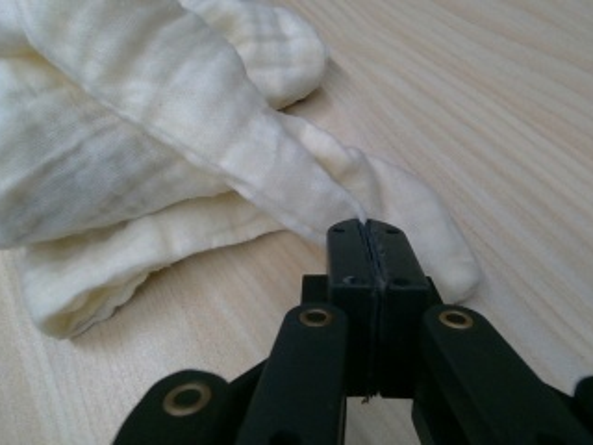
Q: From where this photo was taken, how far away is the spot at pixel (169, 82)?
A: 9.5 centimetres from the camera.
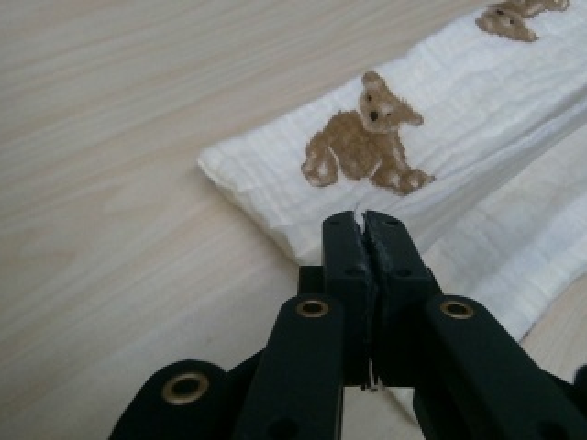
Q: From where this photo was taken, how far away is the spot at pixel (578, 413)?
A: 4.7 centimetres from the camera.
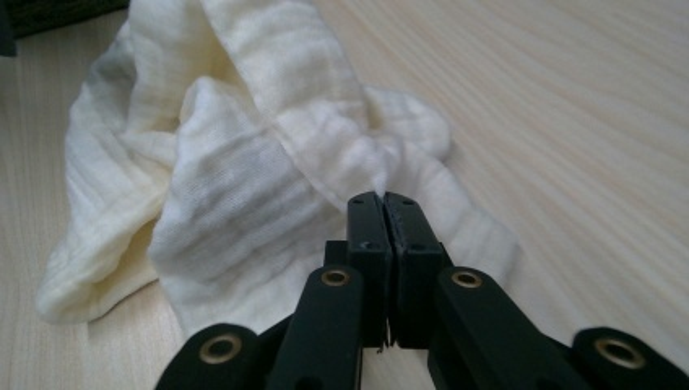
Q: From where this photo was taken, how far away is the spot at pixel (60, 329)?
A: 13.2 centimetres from the camera.
